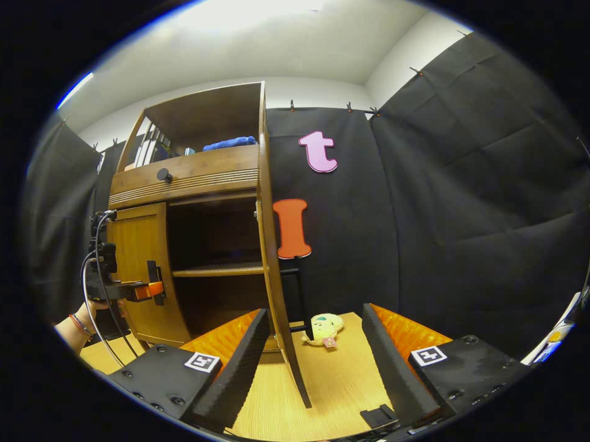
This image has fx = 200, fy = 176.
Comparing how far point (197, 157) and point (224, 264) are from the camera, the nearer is point (197, 157).
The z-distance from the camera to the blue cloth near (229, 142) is 58 cm.
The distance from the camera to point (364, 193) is 104 cm.
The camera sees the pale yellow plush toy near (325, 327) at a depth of 63 cm.
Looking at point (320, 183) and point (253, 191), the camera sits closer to point (253, 191).
